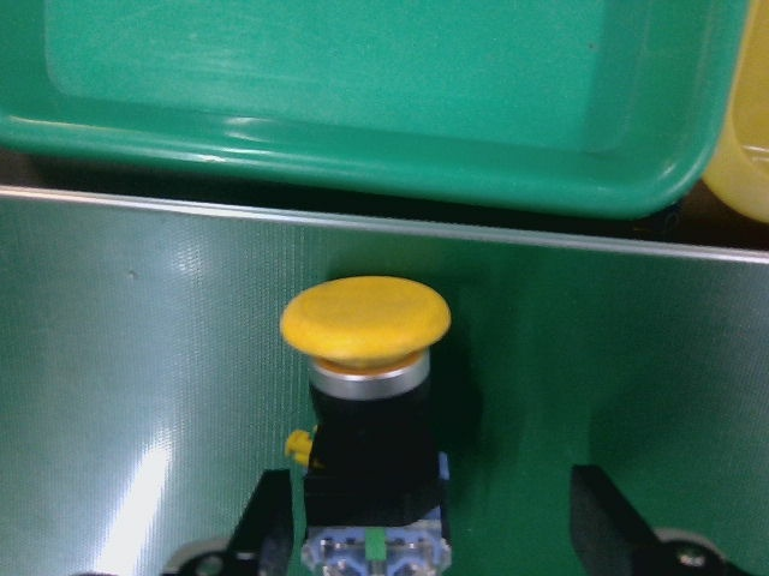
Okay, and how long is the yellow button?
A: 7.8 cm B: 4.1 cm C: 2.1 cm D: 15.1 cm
B
